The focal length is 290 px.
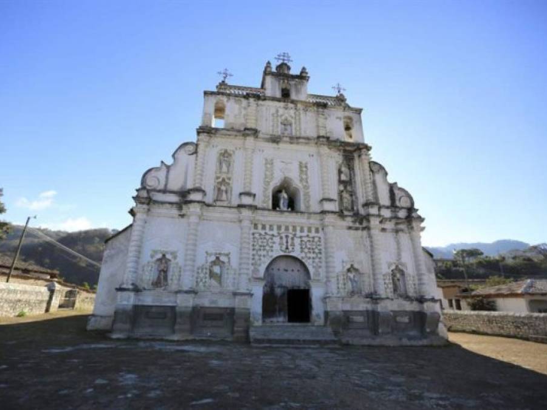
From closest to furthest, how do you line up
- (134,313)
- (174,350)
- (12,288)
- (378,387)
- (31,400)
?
(31,400) → (378,387) → (174,350) → (134,313) → (12,288)

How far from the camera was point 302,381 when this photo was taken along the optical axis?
6944mm

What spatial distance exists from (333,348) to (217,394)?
8198 millimetres

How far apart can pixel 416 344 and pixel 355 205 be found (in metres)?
7.74

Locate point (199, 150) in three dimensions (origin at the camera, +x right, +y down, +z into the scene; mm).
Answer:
(-4273, -3142, 16781)

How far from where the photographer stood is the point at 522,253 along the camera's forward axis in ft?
232

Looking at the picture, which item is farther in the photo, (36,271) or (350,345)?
(36,271)

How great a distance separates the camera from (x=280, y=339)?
1261cm

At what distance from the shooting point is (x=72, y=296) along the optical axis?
25300 mm

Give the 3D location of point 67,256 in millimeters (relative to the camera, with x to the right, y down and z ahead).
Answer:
(-45896, 11421, 64064)

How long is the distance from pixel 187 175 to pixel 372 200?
432 inches

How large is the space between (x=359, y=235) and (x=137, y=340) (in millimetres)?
12326

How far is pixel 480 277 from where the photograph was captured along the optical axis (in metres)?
54.4

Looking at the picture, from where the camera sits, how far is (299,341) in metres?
12.7

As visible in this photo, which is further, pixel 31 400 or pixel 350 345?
pixel 350 345

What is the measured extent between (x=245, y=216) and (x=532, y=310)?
25.3 meters

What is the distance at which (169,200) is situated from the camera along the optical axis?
51.2 feet

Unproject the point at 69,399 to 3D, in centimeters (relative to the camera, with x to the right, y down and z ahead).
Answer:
(-357, 340, 505)

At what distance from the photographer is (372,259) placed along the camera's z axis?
53.1 ft

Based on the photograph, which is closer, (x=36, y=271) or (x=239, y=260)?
(x=239, y=260)

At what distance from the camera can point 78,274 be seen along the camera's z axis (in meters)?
60.9

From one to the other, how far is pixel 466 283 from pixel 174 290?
39149 mm

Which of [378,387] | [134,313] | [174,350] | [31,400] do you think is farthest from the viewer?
[134,313]
